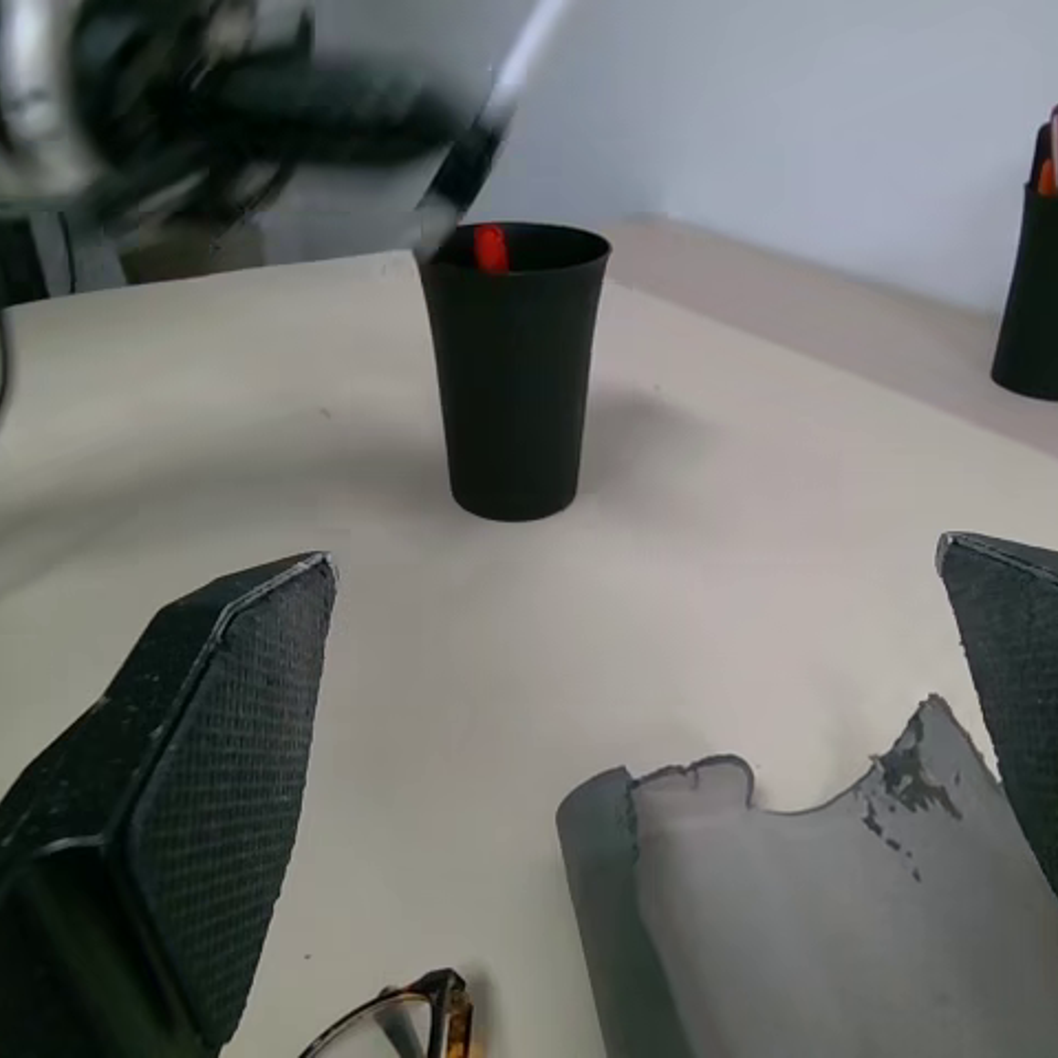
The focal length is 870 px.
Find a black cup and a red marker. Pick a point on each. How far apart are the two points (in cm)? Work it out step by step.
Black cup: pixel (521, 375), depth ≈ 35.1 cm
Red marker: pixel (490, 247), depth ≈ 36.0 cm
Gap in the image plane ≈ 5.7 cm
Depth gap = 36.0 − 35.1 = 0.9 cm
Total distance = √(gap in the image plane² + depth gap²) = √(5.7² + 0.9²) = 5.8 cm
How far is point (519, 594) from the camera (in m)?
0.345
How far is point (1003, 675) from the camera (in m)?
0.089
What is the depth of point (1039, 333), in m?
0.513
